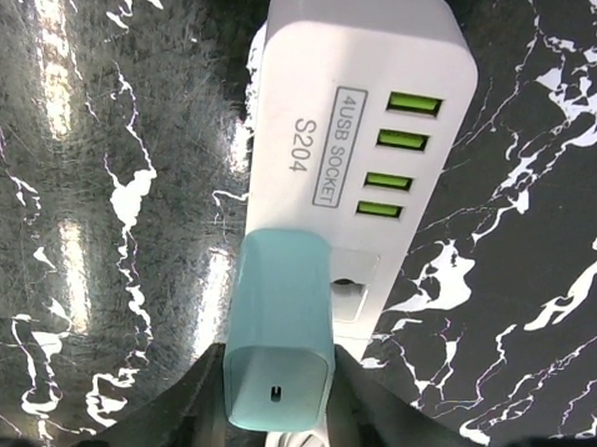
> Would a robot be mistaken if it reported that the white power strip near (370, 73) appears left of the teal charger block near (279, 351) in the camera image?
Yes.
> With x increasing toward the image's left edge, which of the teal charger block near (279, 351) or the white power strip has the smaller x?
The white power strip.
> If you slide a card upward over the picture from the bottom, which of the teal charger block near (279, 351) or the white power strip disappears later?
The white power strip.
